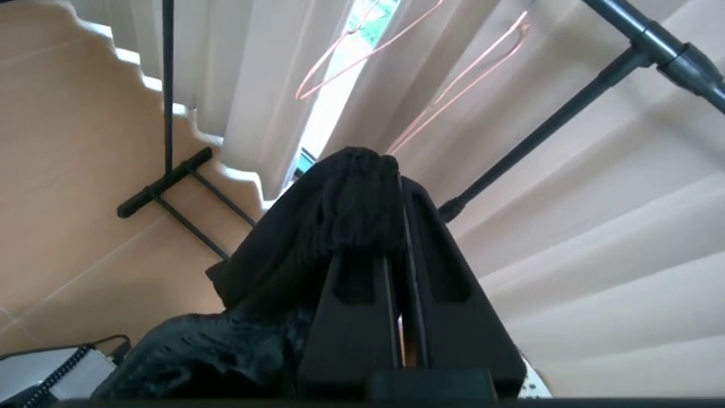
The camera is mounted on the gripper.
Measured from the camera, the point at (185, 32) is 46.2 inches away.
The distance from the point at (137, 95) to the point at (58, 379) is 43.6 inches.
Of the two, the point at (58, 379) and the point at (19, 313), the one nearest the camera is the point at (58, 379).
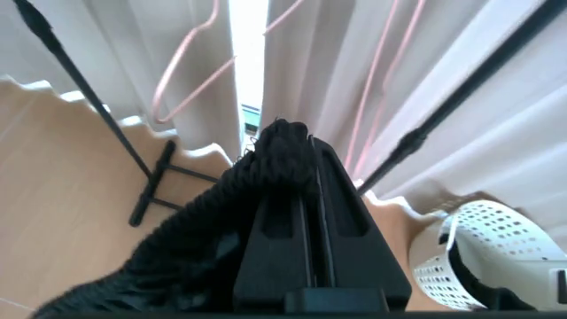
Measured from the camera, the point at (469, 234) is 48.2 inches away.
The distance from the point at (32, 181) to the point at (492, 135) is 66.4 inches.
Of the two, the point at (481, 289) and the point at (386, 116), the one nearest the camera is the point at (386, 116).
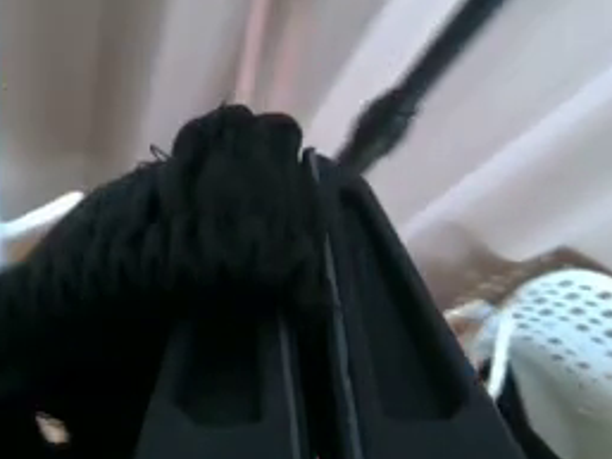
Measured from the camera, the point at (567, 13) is 28.9 inches away.
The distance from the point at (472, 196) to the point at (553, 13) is 12.9 inches.
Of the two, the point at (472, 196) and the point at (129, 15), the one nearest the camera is the point at (129, 15).
